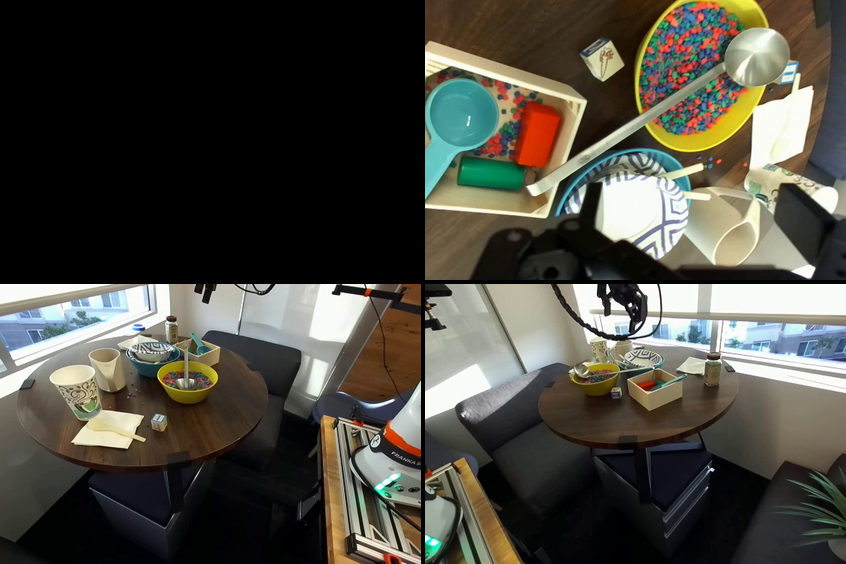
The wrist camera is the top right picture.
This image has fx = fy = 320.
Measured across, the red block seen at (537, 134) comes to 0.038 meters.
For the teal scooper seen at (461, 115) versus the blue bowl seen at (673, 162), the deeper object is the blue bowl.
Depth-wise, of the white bowl seen at (636, 206) and the red block seen at (537, 134), the nearer is the red block.
In the real scene, the metal ladle seen at (626, 128) and the red block seen at (537, 134) are separated by 0.089 meters, point to point.
The actual length of the red block seen at (537, 134) is close to 0.066 meters.
